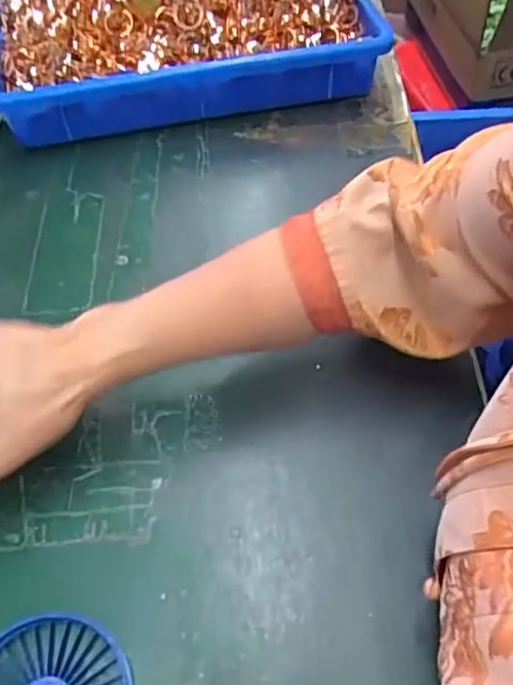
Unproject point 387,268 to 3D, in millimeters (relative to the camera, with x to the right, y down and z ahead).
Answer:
(75, -43, 359)

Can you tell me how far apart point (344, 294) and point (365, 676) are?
0.671ft

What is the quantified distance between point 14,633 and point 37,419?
114 mm

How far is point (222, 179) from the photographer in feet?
1.797

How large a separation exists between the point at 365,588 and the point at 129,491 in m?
0.151

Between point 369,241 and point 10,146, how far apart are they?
38.6 centimetres

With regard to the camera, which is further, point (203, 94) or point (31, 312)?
point (203, 94)

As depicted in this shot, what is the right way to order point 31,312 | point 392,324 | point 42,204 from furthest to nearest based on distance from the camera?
1. point 42,204
2. point 31,312
3. point 392,324

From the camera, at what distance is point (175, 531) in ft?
1.222

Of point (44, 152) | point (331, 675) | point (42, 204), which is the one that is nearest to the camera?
point (331, 675)

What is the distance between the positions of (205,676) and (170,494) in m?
0.103

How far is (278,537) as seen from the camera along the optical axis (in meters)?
0.369

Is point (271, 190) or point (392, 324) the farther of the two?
point (271, 190)

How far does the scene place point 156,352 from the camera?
1.143 feet

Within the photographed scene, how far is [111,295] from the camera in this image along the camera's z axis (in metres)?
0.478

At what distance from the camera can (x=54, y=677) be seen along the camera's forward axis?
1.066ft

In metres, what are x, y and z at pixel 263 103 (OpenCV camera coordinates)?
(0.006, -0.226, 0.586)

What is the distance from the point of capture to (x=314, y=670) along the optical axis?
332 millimetres

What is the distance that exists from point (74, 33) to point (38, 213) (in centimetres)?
18.0

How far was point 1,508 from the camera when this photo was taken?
0.379m

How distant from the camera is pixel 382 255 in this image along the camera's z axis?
356mm

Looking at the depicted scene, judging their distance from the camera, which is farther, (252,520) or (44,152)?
(44,152)

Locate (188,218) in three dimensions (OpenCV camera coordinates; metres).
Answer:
(-0.057, -0.105, 0.525)
